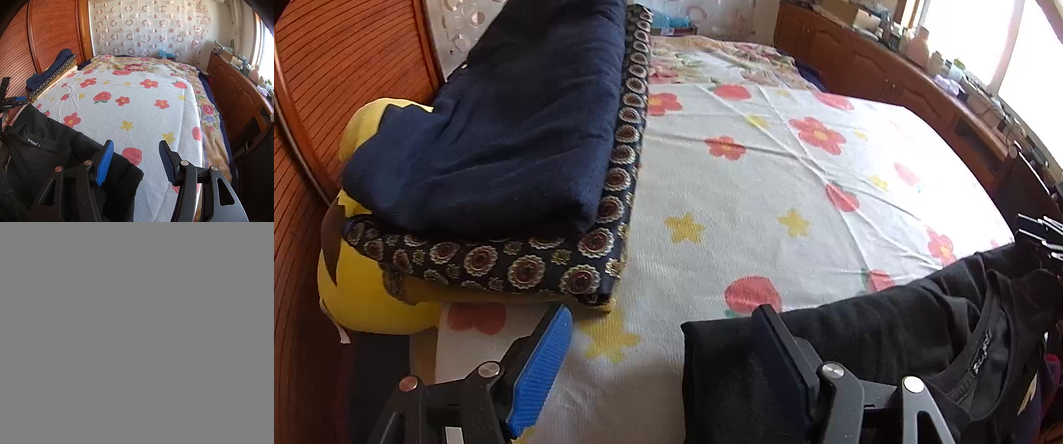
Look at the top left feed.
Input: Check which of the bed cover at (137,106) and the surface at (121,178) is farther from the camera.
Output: The bed cover at (137,106)
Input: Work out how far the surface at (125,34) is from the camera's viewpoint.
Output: 153.7 cm
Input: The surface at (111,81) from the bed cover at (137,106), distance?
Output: 15.3 cm
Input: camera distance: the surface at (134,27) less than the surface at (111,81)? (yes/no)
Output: No
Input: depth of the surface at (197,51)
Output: 141.8 cm
